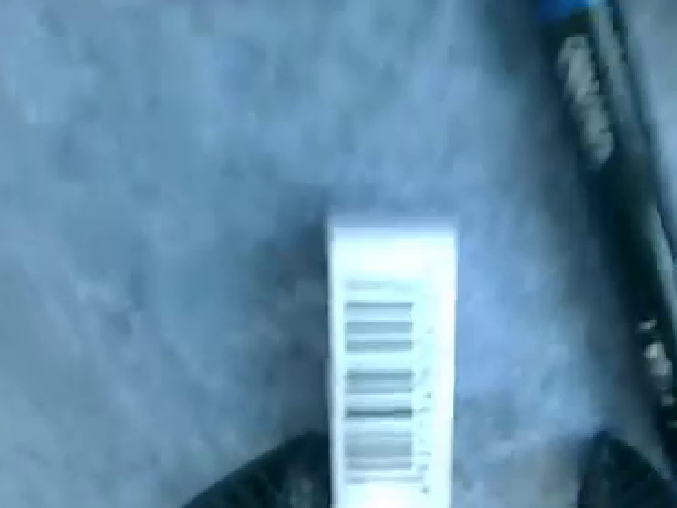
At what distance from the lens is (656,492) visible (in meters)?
0.106

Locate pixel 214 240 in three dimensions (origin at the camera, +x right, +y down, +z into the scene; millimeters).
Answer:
(-17, -2, 117)

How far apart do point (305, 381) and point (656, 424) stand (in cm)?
5.1

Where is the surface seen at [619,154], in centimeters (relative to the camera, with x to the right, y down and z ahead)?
(3.5, -1.2, 10.2)

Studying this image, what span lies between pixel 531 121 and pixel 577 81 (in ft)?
0.035

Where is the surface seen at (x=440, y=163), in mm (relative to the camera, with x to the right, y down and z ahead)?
(14, -12, 113)

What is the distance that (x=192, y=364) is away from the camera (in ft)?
0.398

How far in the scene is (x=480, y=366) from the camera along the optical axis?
4.69 inches

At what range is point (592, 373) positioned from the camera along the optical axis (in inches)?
4.65

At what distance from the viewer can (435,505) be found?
0.368 feet

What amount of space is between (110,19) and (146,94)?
1.0 cm

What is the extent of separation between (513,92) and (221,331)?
2.08 inches

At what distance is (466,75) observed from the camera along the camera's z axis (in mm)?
110

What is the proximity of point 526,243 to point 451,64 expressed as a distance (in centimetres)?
2.7

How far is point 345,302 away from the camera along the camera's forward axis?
105 mm

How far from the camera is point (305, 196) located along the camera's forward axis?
11.5cm

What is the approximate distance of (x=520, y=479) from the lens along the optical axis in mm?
123
